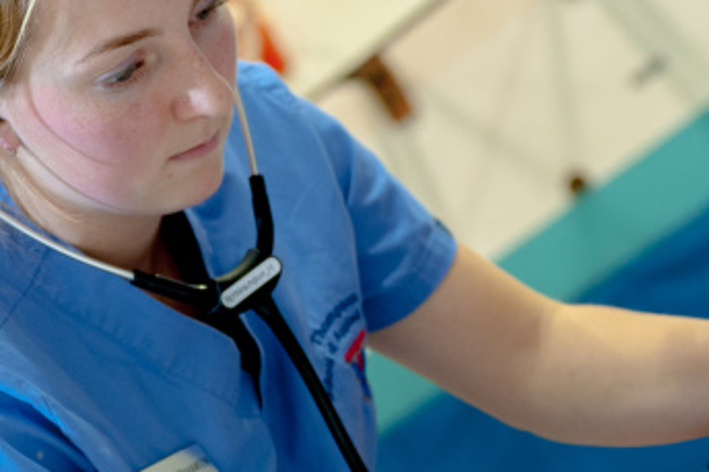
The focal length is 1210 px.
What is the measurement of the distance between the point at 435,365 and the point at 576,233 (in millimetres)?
1327

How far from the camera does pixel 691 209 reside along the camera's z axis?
2281 millimetres

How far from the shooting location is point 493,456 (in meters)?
2.13

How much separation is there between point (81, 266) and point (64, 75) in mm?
191

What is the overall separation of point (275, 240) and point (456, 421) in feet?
3.53

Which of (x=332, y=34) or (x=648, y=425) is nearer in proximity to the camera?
(x=648, y=425)

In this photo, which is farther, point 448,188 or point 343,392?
point 448,188

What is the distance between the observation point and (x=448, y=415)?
213cm

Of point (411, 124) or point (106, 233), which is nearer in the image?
point (106, 233)

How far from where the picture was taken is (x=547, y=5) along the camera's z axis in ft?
9.24

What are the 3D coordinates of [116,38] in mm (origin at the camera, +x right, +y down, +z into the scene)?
(-166, -138, 874)

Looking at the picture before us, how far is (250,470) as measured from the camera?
3.30 ft

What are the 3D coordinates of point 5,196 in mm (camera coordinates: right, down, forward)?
(-287, -31, 1019)

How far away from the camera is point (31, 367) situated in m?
0.91

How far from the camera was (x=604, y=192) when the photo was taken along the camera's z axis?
2.56 metres

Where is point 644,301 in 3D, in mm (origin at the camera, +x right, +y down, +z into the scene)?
(532, 121, 2195)

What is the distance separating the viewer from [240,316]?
3.41ft

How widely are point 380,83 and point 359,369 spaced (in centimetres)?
172

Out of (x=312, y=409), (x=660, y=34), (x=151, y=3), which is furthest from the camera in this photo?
(x=660, y=34)

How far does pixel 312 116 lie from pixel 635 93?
1.68 meters

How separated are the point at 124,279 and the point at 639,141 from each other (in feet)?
6.37

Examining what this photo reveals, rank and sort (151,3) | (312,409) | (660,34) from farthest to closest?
(660,34), (312,409), (151,3)

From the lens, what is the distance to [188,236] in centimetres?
113
